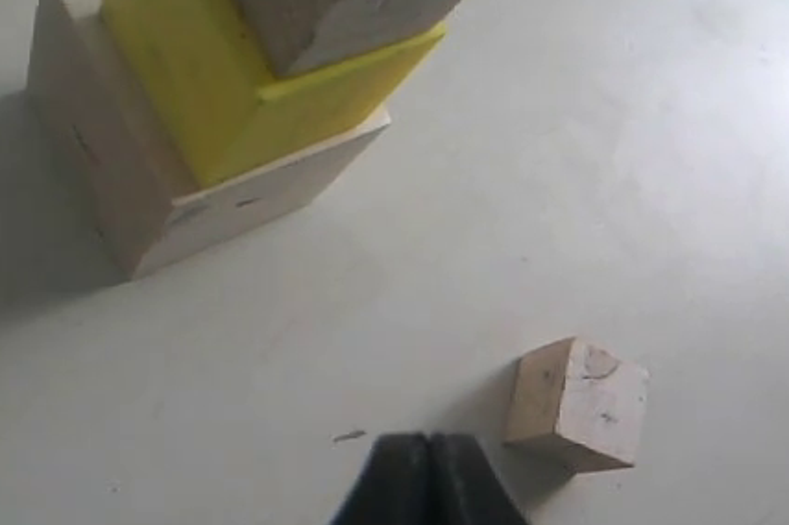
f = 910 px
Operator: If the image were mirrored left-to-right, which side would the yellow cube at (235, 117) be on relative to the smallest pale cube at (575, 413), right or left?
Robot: right
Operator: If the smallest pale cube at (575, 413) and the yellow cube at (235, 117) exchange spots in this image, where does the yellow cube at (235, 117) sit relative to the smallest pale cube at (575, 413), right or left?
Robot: right
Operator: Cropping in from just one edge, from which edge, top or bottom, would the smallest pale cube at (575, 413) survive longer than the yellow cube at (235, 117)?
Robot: top
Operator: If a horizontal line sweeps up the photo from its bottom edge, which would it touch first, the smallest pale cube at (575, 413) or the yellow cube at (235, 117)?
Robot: the smallest pale cube
